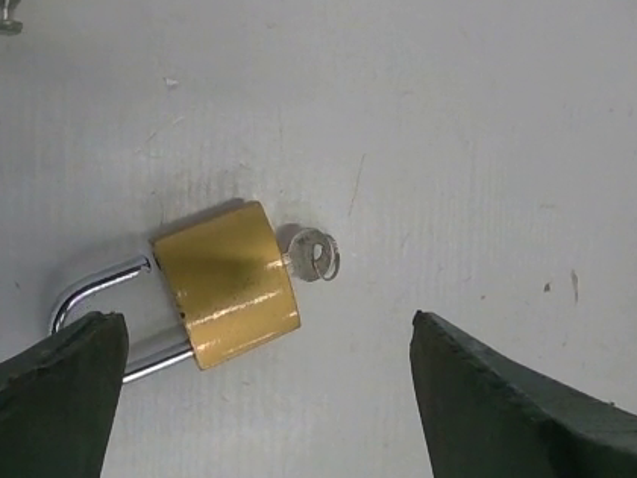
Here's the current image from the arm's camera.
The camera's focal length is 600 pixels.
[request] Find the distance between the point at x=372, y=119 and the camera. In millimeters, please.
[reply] about 231 mm
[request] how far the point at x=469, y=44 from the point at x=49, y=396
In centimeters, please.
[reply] about 21.0 cm
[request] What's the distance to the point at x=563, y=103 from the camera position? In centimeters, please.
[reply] about 26.9 cm
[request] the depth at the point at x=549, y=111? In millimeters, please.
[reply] about 266 mm
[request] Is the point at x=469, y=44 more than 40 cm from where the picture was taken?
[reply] no
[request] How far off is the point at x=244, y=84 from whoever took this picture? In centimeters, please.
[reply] about 20.8 cm
